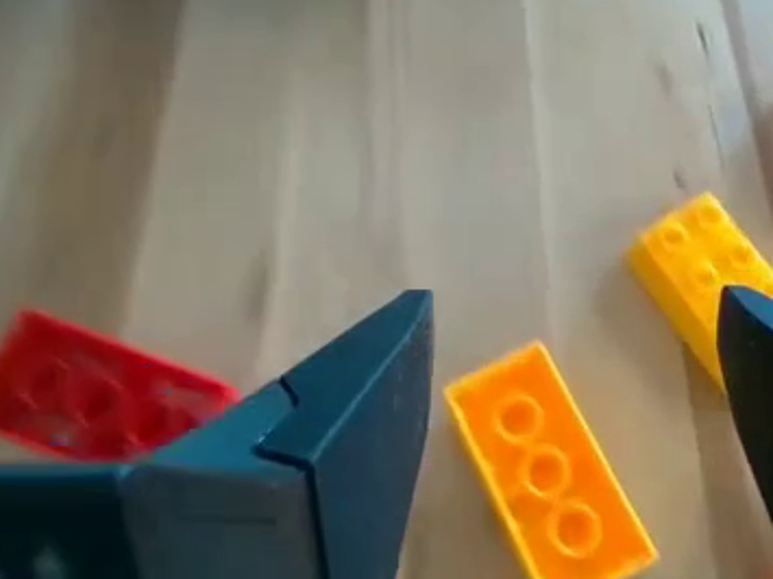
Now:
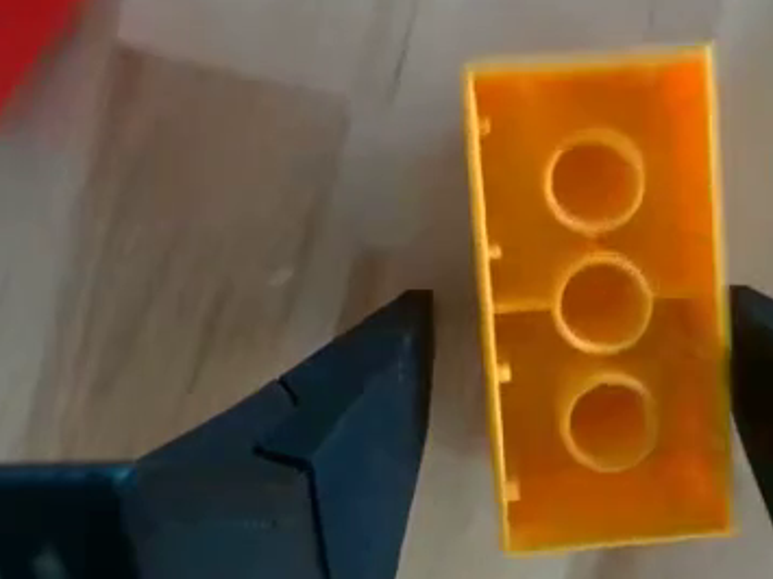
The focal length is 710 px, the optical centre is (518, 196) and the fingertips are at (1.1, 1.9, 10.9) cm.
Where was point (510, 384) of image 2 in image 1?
[522, 529]
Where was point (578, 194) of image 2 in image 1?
[515, 426]
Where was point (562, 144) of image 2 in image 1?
[498, 406]
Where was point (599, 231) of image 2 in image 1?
[531, 439]
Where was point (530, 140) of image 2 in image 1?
[478, 408]
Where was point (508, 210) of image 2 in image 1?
[488, 445]
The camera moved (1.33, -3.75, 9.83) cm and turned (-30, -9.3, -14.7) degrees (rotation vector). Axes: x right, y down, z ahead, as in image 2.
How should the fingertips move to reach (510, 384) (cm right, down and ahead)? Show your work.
Match in image 1: (522, 529)
Lens distortion: small
Corrected for the turn = (522, 529) rotated by (30, 9.3, 14.7) degrees = (602, 145)
Parallax in y = 145 - 384 = -239 px
Pixels from centre = 145 - 196 = -51 px
Depth = (focal length · move down - pixels from centre · move ahead) / parallax = (710 · (-3.75) - (-51) · 9.83) / (-239) = (-2662.5 - (-501.33)) / (-239) = -2161.17 / (-239) = 9.0 cm
Right of the camera = (x - centre x) · depth / focal length = (510 - 518) · 9.0 / 710 = -0.1 cm
Down from the camera = (y - centre y) · depth / focal length = (384 - 196) · 9.0 / 710 = 2.4 cm
From the fingertips = (right, down, depth) - fingertips = (-0.1, 2.4, 9.0) - (1.1, 1.9, 10.9) = (-1.2, 0.5, -1.9) cm
Is that point where the fingertips would close? yes
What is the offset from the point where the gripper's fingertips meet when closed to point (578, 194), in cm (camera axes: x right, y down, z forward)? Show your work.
Match in image 1: (515, 426)
Lens distortion: small
Corrected for the turn = (515, 426) rotated by (30, 9.3, 14.7) degrees = (622, 55)
Parallax in y = 55 - 194 = -139 px
Pixels from centre = 55 - 196 = -141 px
Depth = (focal length · move down - pixels from centre · move ahead) / parallax = (710 · (-3.75) - (-141) · 9.83) / (-139) = (-2662.5 - (-1386.03)) / (-139) = -1276.47 / (-139) = 9.2 cm
Right of the camera = (x - centre x) · depth / focal length = (578 - 518) · 9.2 / 710 = 0.8 cm
Down from the camera = (y - centre y) · depth / focal length = (194 - 196) · 9.2 / 710 = 0.0 cm
From the fingertips = (right, down, depth) - fingertips = (0.8, 0.0, 9.2) - (1.1, 1.9, 10.9) = (-0.3, -1.9, -1.7) cm
Is that point where the fingertips would close? no
